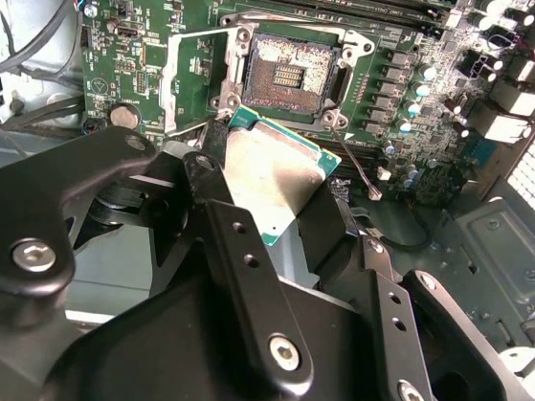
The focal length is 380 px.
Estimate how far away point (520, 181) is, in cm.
25.5
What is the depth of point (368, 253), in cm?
11.2
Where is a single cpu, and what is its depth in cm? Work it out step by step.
Location: (275, 167)
Endpoints: (226, 138), (306, 203)
Apparent size = sqrt((306 - 226)^2 + (203 - 138)^2) = 103 px
Real size ≈ 4.2 cm
Distance from the camera = focal length * real size / apparent size = 380 * 4.2 / 103 = 15.5 cm
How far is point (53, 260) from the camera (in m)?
0.07
